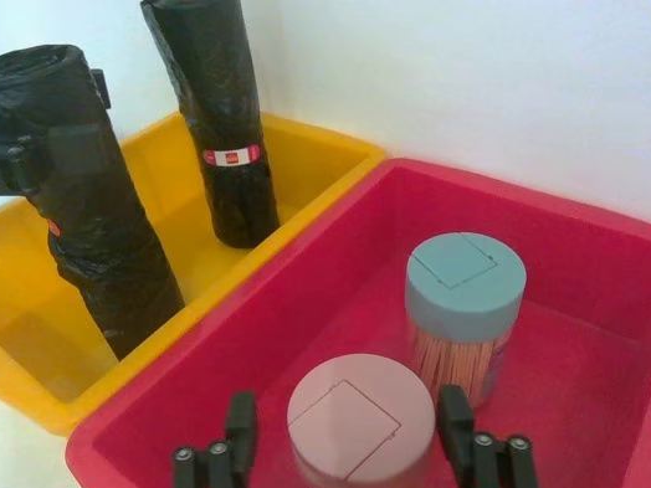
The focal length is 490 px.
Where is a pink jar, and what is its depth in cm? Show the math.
Pixel: (362, 429)
Edges: (287, 420), (435, 420)
Size in the image = 435 - 287 = 148 px
True size: about 4.8 cm
Depth = focal length * true size / size in the image = 490 * 4.8 / 148 = 15.9 cm
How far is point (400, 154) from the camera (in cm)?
31.0
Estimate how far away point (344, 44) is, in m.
0.285
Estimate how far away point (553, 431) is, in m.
0.234
